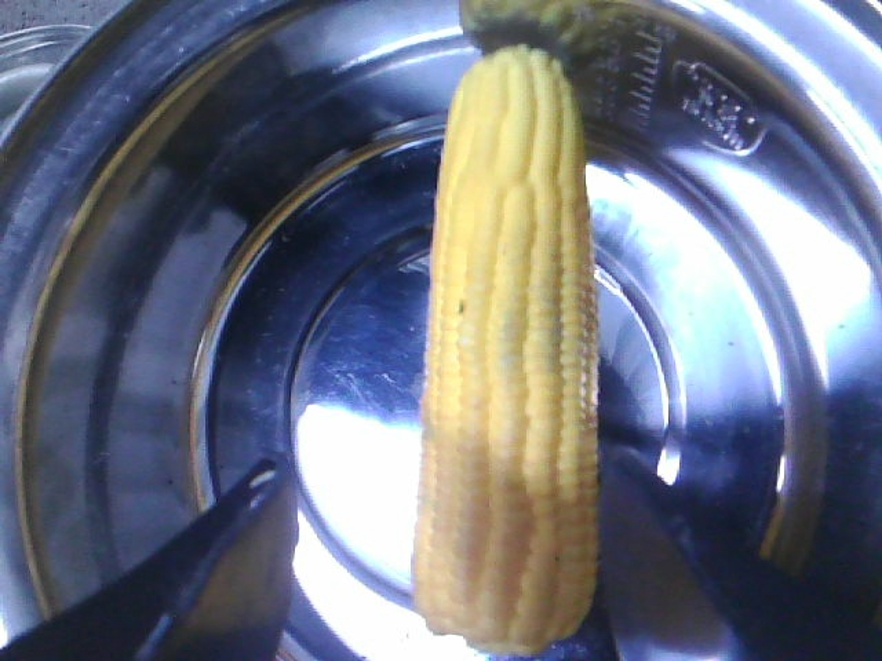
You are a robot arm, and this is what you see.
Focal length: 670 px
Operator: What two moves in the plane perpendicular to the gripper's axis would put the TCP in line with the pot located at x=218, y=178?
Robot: left: 6.5 centimeters; up: 3.9 centimeters
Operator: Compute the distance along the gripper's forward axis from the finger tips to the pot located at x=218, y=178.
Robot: 10.0 centimeters
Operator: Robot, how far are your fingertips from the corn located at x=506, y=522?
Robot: 1.1 centimeters
